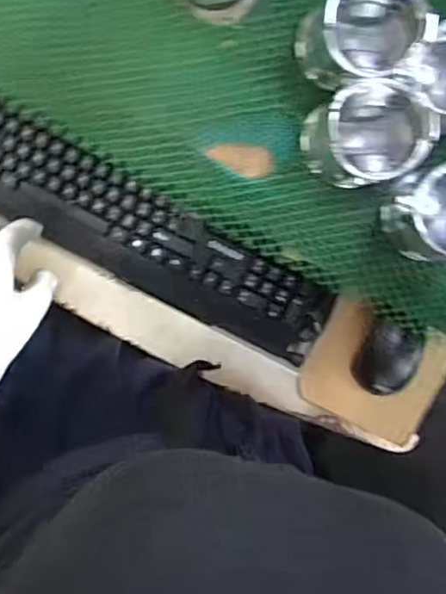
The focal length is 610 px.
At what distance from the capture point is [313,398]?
0.77m

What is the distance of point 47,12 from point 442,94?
0.41 metres

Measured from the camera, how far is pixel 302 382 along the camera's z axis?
748 mm

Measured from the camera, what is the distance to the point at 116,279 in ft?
2.28

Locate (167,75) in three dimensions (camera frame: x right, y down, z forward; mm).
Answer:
(-58, -234, 620)

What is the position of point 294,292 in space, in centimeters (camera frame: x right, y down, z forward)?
(8.0, -0.8, 71.7)

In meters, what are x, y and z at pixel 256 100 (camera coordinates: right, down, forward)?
(0.033, -0.199, 0.605)

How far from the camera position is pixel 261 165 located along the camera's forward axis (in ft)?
2.01

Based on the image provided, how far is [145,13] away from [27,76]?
0.15 metres

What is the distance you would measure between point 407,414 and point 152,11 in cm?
52.5

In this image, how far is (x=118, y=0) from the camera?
600 millimetres

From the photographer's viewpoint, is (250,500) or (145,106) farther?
(145,106)

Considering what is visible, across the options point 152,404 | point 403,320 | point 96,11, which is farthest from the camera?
point 403,320

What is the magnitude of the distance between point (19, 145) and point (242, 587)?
0.56m

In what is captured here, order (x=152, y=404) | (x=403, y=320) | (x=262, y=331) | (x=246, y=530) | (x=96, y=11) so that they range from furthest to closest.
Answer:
(x=262, y=331), (x=403, y=320), (x=96, y=11), (x=152, y=404), (x=246, y=530)

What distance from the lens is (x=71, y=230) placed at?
0.70 metres

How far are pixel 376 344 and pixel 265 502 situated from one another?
443 mm

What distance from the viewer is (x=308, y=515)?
28.8cm

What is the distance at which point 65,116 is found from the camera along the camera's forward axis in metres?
0.65

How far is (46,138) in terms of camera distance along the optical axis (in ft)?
2.17

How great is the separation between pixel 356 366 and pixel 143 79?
396mm

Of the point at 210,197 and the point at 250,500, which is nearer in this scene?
the point at 250,500
